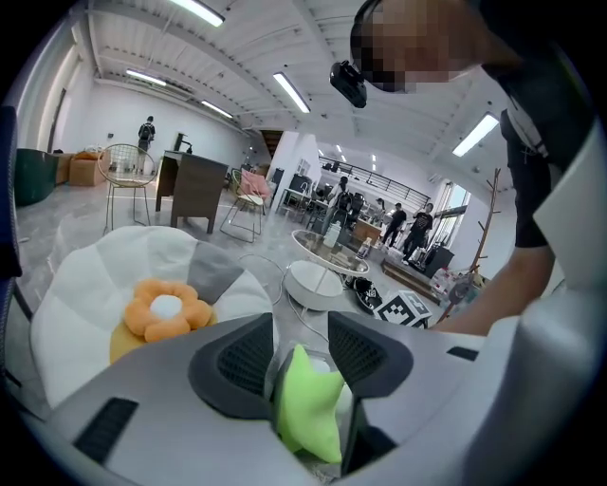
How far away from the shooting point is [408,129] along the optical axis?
198.2 centimetres

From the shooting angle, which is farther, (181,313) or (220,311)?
(220,311)

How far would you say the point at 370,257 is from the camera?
323.6 cm

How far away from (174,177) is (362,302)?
2.479 m

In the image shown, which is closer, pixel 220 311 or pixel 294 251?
pixel 220 311

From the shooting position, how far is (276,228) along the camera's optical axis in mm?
2651

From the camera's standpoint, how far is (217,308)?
0.518 metres

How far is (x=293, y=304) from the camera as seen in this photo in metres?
0.997

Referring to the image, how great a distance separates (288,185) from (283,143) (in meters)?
1.524

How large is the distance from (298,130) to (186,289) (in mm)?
4966

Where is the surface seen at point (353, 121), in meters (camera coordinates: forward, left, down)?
(2.546, -1.233, -2.830)

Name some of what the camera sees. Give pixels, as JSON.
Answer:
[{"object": "green pillow", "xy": [312, 403]}]

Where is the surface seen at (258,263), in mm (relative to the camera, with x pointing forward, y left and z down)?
(1321, 387, 177)

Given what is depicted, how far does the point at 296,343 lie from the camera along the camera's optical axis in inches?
27.85

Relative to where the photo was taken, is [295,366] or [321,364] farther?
[321,364]

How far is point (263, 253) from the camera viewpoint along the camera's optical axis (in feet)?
5.010

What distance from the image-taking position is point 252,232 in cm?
200.2

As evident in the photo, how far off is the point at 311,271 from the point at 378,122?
3.465 metres
